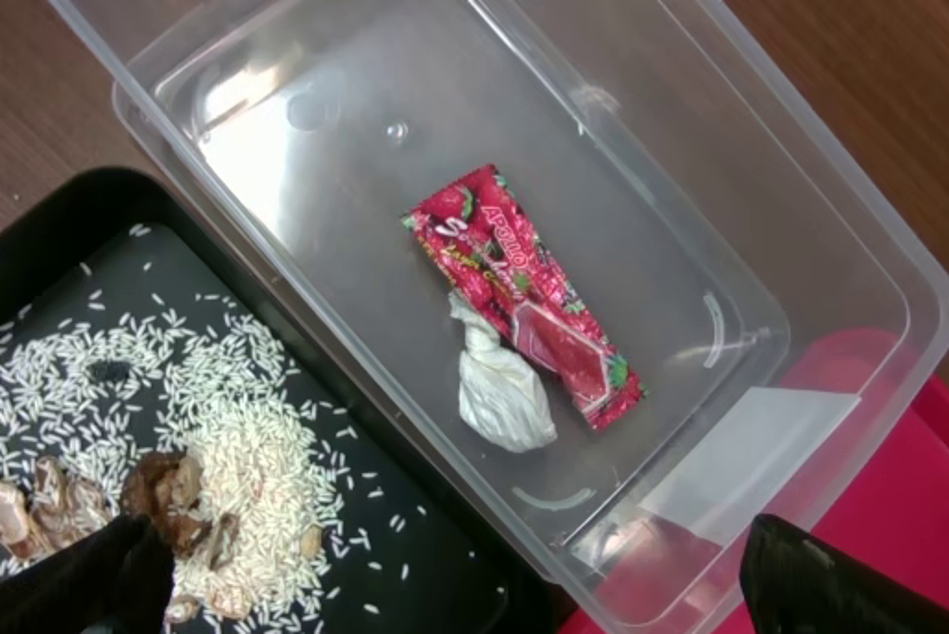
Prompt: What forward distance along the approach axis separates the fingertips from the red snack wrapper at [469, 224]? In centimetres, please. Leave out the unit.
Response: 20.4

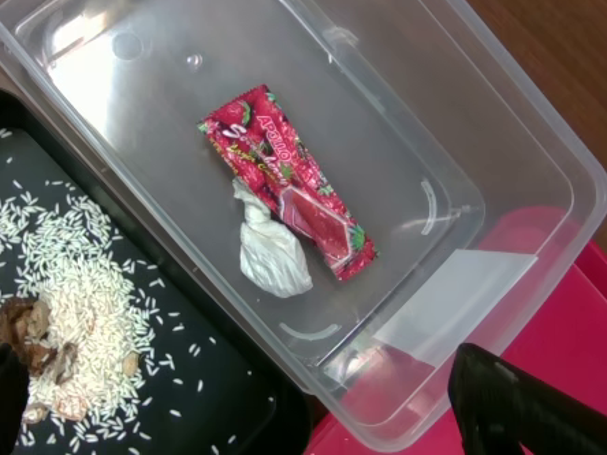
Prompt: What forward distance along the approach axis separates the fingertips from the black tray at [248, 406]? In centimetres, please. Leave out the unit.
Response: 12.4

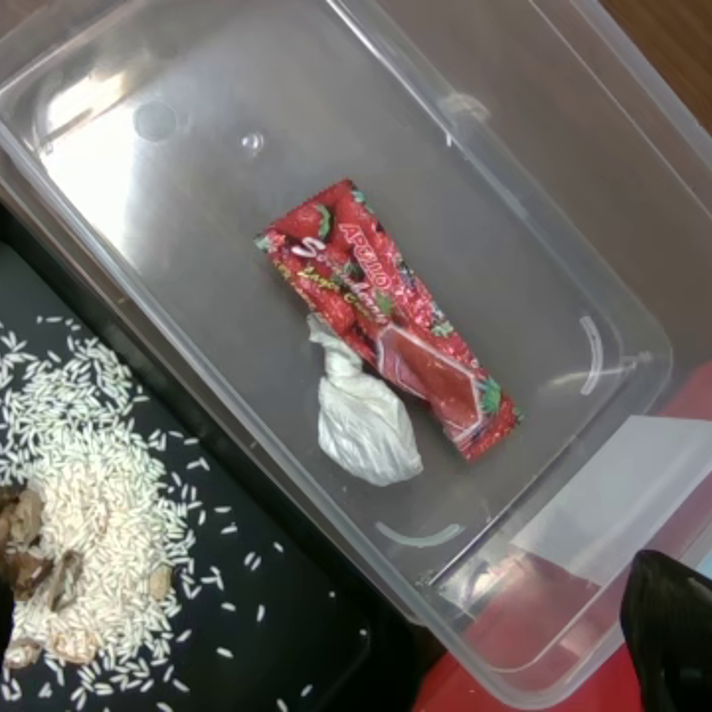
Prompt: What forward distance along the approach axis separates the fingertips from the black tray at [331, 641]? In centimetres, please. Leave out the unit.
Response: 12.6

